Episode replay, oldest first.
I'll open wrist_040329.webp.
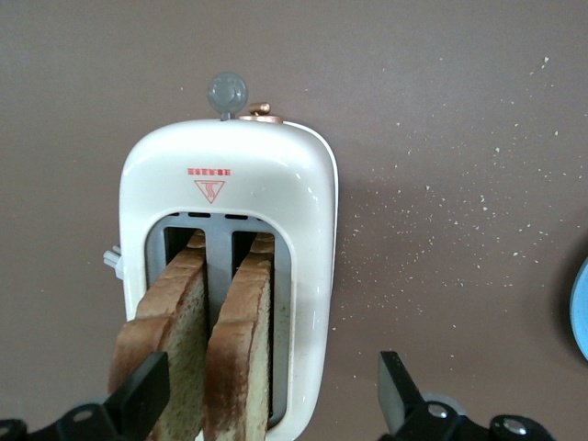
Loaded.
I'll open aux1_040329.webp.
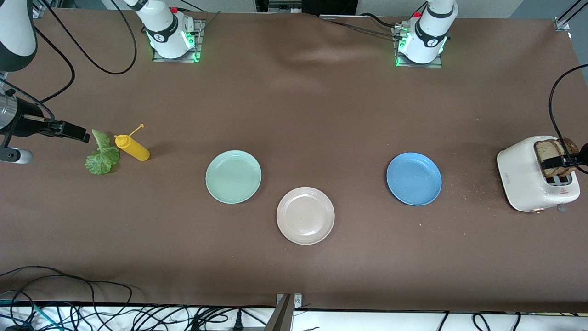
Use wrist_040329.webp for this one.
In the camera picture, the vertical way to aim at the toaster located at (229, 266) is up.
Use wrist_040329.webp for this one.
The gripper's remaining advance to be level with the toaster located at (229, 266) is 50 mm.
